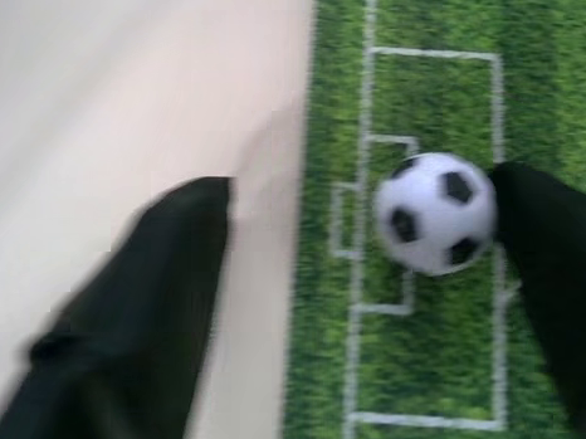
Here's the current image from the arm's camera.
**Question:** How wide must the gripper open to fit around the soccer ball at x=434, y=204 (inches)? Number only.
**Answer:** 0.9

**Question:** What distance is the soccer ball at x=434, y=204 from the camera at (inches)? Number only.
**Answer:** 3.3

